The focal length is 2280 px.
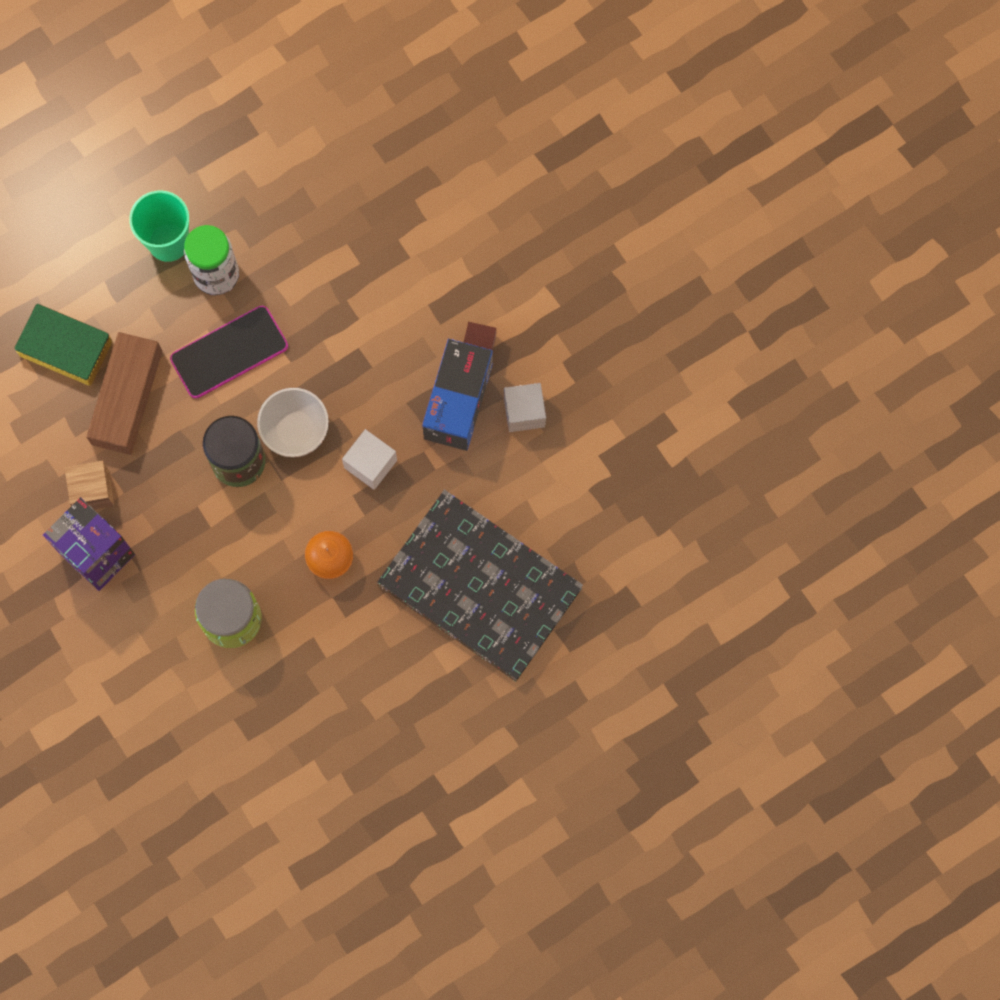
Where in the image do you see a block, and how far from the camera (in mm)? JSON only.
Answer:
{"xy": [524, 407], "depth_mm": 3083}

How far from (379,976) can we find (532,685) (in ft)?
1.41

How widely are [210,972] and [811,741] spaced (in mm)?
847

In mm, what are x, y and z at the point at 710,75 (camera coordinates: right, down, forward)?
(300, -605, 3246)

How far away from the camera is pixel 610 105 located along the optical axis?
3234 mm

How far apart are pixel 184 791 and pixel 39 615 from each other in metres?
0.31

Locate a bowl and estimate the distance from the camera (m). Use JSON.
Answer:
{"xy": [292, 422], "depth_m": 3.123}

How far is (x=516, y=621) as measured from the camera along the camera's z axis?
3043 mm

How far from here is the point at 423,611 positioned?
3.04m

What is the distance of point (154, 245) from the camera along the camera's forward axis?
3081mm

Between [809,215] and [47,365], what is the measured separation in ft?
3.54

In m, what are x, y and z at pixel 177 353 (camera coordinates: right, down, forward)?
(-0.444, -0.202, 3.139)

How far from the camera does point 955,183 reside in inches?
126.49

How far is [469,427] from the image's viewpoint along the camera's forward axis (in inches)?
119.97

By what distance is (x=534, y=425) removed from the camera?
311.0 cm

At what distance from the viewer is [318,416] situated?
311.4 centimetres

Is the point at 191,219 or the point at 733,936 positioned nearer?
the point at 733,936
